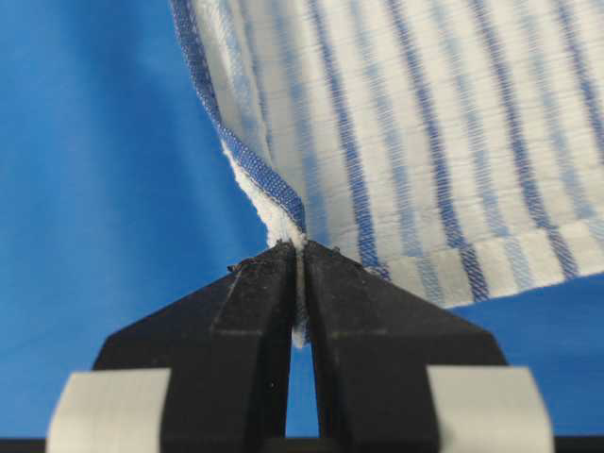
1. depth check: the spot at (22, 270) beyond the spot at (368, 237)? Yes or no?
Yes
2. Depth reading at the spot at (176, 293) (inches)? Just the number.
8.1
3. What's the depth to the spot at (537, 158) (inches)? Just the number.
7.5
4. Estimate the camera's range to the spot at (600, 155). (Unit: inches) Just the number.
7.4
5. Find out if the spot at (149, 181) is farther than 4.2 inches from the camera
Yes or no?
Yes
